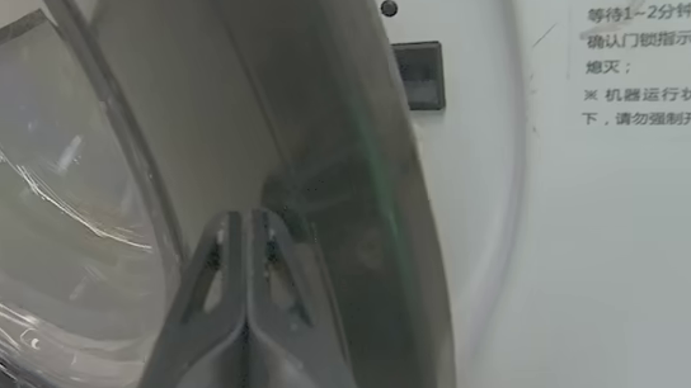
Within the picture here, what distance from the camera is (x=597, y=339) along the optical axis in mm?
187

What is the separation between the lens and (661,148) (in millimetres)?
153

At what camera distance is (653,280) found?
172mm

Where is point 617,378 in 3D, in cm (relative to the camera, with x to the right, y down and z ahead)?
(7.4, 5.1, 19.2)

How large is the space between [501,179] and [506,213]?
10mm

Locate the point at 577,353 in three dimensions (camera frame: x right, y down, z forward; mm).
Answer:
(63, 44, 192)

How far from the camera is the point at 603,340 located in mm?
187

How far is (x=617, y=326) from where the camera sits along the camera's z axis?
183 millimetres

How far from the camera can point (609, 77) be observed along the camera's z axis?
14.7 centimetres

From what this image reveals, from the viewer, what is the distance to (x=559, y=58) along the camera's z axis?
0.148m

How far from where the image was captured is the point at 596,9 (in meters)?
0.140

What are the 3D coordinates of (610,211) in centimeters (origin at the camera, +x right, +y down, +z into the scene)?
(6.3, 0.4, 16.5)

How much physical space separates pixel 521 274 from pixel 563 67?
0.062 m

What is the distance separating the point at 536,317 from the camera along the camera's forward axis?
19.1cm
